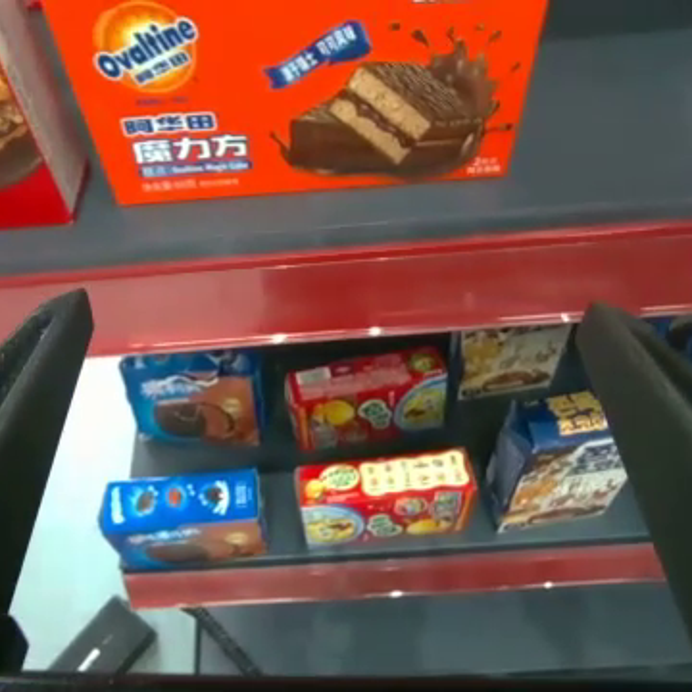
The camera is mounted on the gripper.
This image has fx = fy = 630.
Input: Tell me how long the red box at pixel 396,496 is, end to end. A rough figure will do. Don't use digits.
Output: fourteen centimetres
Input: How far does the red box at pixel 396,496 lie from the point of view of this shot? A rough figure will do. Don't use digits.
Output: fifty-one centimetres
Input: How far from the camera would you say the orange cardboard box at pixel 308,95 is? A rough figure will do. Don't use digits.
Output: twenty-three centimetres
